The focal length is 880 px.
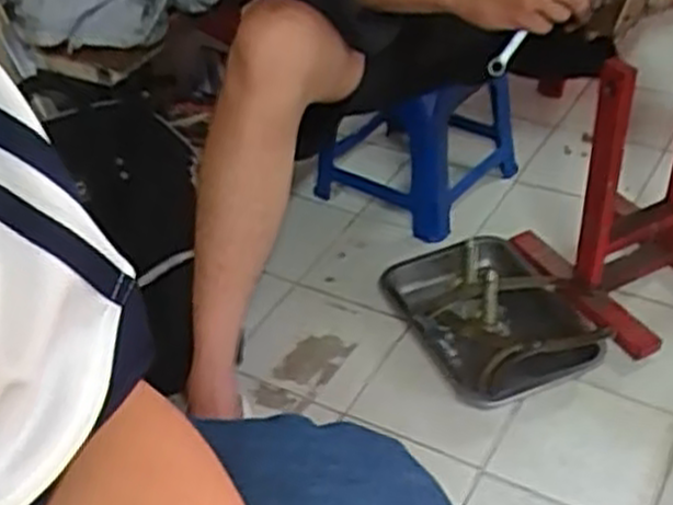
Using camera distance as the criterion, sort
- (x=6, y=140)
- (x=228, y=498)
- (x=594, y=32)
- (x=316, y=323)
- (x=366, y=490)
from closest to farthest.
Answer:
(x=6, y=140) → (x=228, y=498) → (x=366, y=490) → (x=594, y=32) → (x=316, y=323)

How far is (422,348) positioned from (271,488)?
82.2cm

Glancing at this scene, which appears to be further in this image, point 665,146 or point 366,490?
point 665,146

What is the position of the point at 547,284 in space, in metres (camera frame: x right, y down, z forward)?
(0.295, 0.046, 1.228)

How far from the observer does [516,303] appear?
1.262 m

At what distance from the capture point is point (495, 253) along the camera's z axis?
1.288m

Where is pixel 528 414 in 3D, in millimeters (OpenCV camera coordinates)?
(250, 211, 1125)

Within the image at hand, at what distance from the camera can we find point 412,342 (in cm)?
120.0

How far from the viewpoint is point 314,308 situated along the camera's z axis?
1296 millimetres

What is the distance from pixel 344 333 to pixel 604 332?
353mm

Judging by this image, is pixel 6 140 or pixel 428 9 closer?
pixel 6 140

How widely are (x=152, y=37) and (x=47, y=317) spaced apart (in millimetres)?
800

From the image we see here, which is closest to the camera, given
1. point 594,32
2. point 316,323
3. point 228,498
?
point 228,498

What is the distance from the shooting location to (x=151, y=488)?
1.078 feet

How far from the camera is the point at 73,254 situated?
0.985ft

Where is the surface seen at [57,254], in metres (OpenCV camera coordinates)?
(-0.094, 0.001, 0.297)

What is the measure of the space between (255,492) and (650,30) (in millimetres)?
1731

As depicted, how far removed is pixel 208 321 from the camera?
1.017 meters

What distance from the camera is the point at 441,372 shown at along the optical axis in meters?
1.158

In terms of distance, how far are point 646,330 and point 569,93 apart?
592 millimetres

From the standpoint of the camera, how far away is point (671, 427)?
1076 mm

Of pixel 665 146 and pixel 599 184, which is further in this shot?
pixel 665 146

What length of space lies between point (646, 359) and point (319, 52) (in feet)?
1.978
